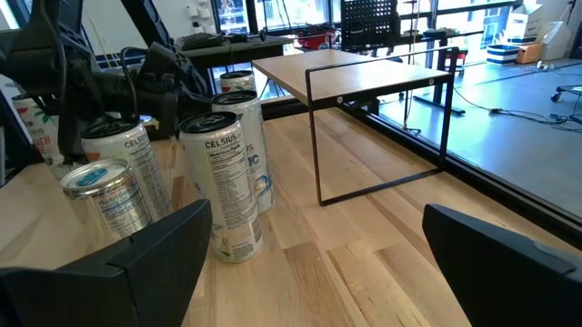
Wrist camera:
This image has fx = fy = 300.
**Question:** Where does the can at 211,131 sit laterally compared with the fingertips (cm)? Format: JSON Positive means right.
**Answer:** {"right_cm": -8.4}

**Question:** If the gripper were to line up with the canned beverage at 239,103, would it shift left or right? Format: JSON
**Answer:** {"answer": "left"}

**Question:** How far forward is the can at 211,131, measured from the fingertips along where the gripper points (cm)? Format: JSON
**Answer:** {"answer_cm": 15.1}

**Question:** How far must I push the gripper forward so the fingertips line up with the canned beverage at 239,103 (cm)? Format: JSON
**Answer:** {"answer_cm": 23.4}

